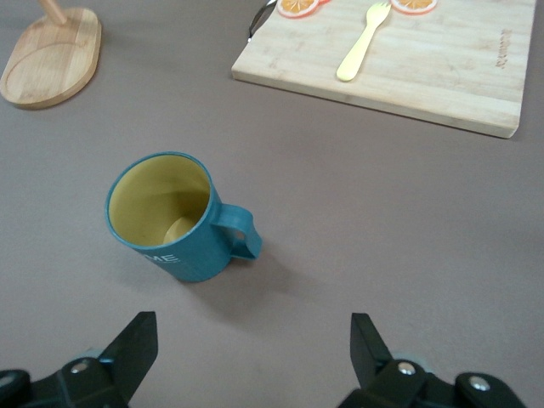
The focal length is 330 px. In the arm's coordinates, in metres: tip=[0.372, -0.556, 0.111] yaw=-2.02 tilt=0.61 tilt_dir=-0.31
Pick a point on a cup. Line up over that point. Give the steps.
Cup: at (167, 212)
Where the gripper would land: (278, 355)
Offset right in the image: about -0.101 m
Offset up in the image: about 0.124 m
Image right, in the arm's axes = (cos(yaw), sin(yaw)) = (cos(-2.02), sin(-2.02)) = (-0.434, -0.901)
Image up, in the arm's axes = (-sin(yaw), cos(yaw)) = (0.901, -0.434)
Move = offset right * image right + offset up * image up = -0.101 * (-0.434, -0.901) + 0.124 * (0.901, -0.434) = (0.156, 0.037) m
Target = tip + move = (0.372, -0.556) + (0.156, 0.037) = (0.528, -0.519) m
Length of the move = sqrt(0.156^2 + 0.037^2) = 0.160 m
Lined up to begin with (within 0.02 m)? 0.160 >= 0.02, so no
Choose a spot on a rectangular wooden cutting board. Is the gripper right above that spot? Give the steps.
Rectangular wooden cutting board: at (448, 65)
Where the gripper would land: (278, 355)
Offset right in the image: about 0.206 m
Offset up in the image: about 0.299 m
Image right, in the arm's axes = (cos(yaw), sin(yaw)) = (cos(-2.02), sin(-2.02)) = (-0.434, -0.901)
Image up, in the arm's axes = (-sin(yaw), cos(yaw)) = (0.901, -0.434)
Move = offset right * image right + offset up * image up = 0.206 * (-0.434, -0.901) + 0.299 * (0.901, -0.434) = (0.180, -0.315) m
Target = tip + move = (0.372, -0.556) + (0.180, -0.315) = (0.552, -0.871) m
Length of the move = sqrt(0.180^2 + (-0.315)^2) = 0.363 m
Lined up (within 0.02 m)? 0.363 >= 0.02, so no
